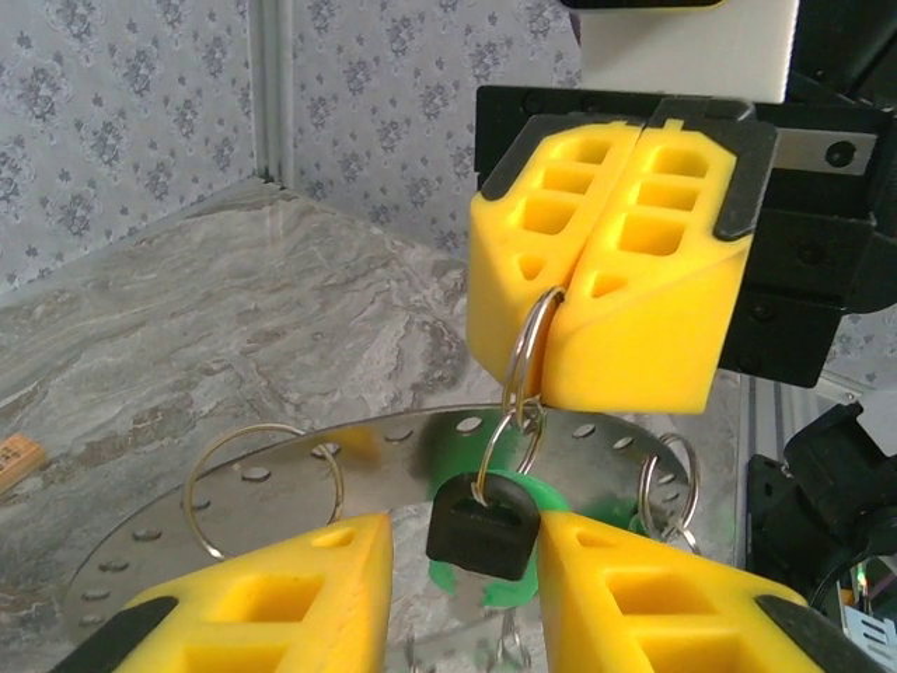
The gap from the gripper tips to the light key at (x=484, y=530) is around 0.4 cm.
